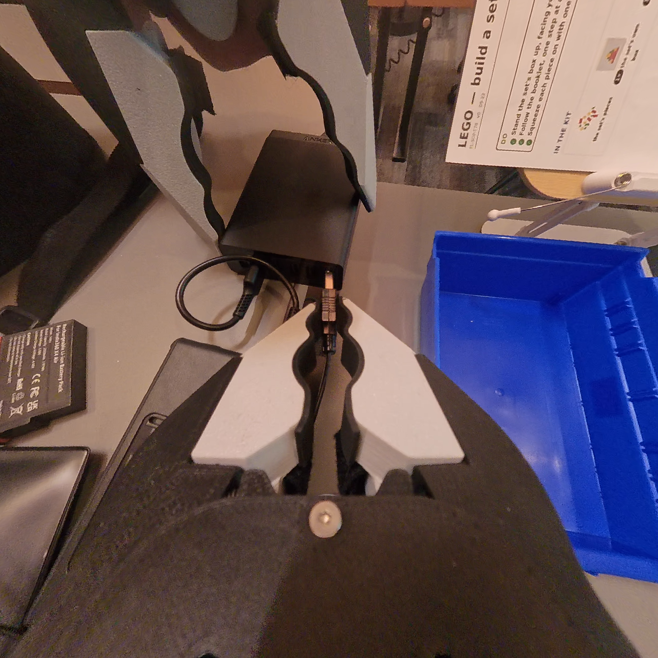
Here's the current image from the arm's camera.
Looking at the point at x=508, y=419 and the point at x=270, y=575, the camera sits closer to the point at x=270, y=575.
In this image, the depth of the point at x=551, y=392 is roughly 32.4 cm.
Relative to the camera, the point at x=557, y=497 sits at a depth of 28.4 cm.
The depth of the point at x=290, y=160 is 17.3 cm.
The additional distance from the camera to the point at x=526, y=62, beyond the point at x=146, y=434, is 10.0 cm.
Straight-line distance, the point at x=557, y=497 to the point at x=146, y=434: 37.7 cm.
